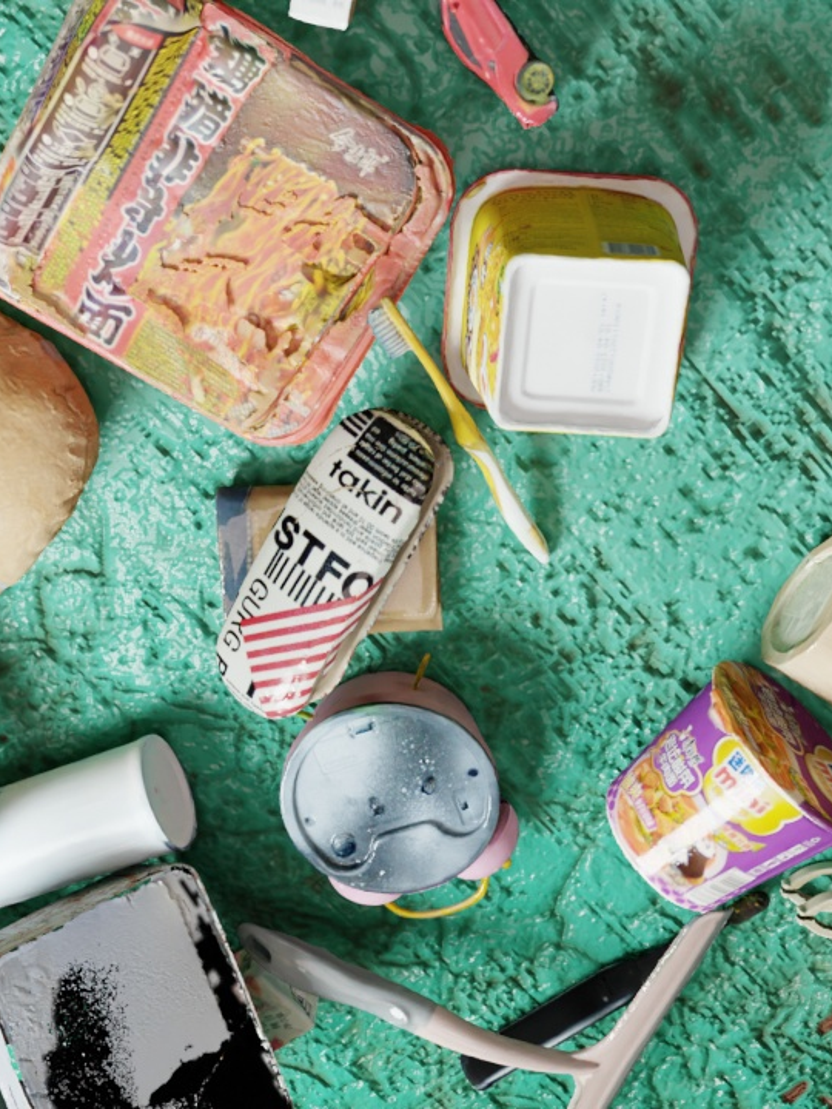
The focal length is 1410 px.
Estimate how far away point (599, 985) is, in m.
0.82
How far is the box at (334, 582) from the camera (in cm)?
70.5
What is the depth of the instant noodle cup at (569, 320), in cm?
63.6
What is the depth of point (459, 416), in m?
0.68
